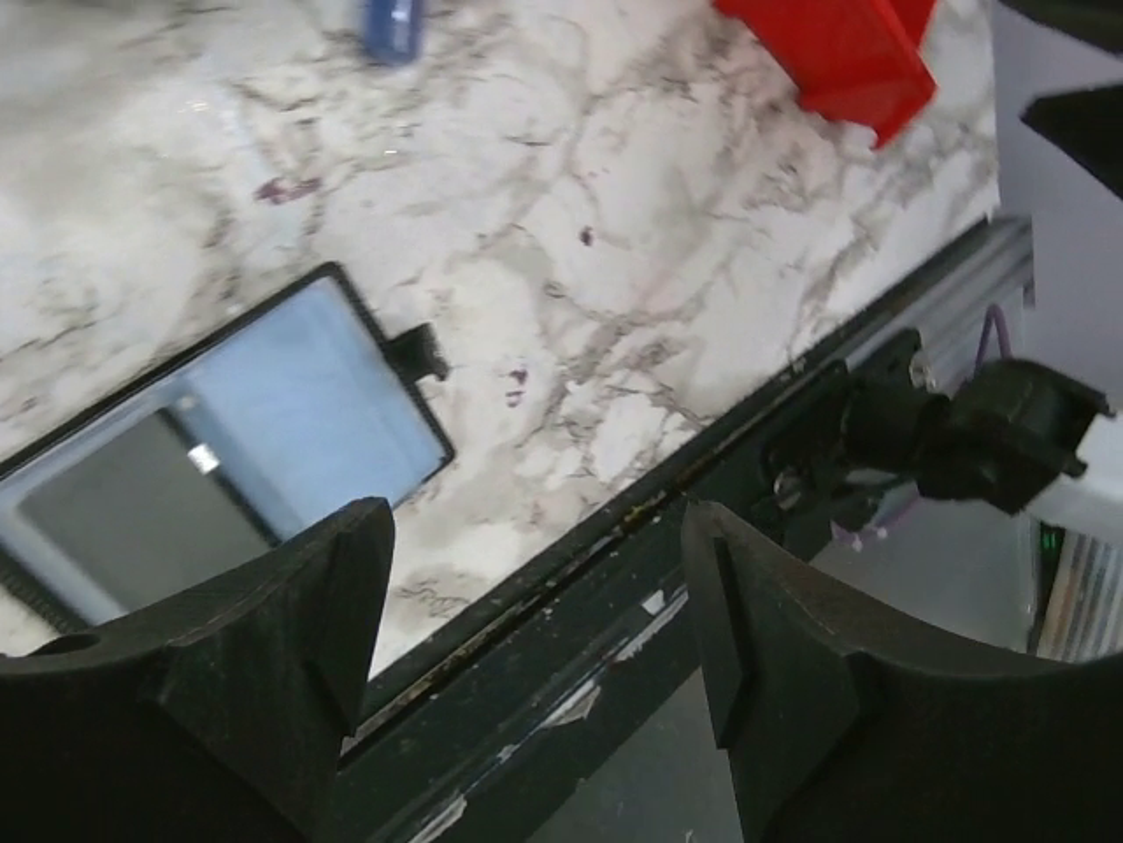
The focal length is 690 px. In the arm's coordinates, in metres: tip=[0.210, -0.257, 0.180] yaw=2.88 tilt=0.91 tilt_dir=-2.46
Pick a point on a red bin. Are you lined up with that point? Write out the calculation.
Red bin: at (848, 51)
Spot straight below the gripper: (310, 420)
Offset right in the image ≈ 0.283 m
Offset up in the image ≈ 0.179 m
Image right, in the arm's axes = (cos(yaw), sin(yaw)) = (cos(2.88), sin(2.88)) = (-0.966, 0.259)
Image up, in the arm's axes = (-sin(yaw), cos(yaw)) = (-0.259, -0.966)
Move = offset right × image right + offset up × image up = 0.283 × (-0.966, 0.259) + 0.179 × (-0.259, -0.966) = (-0.320, -0.100) m
Goal = tip + move = (0.210, -0.257) + (-0.320, -0.100) = (-0.110, -0.357) m
Length of the move = √((-0.320)² + (-0.100)²) = 0.335 m
Lined up (within 0.02 m)? 0.335 ≥ 0.02, so no
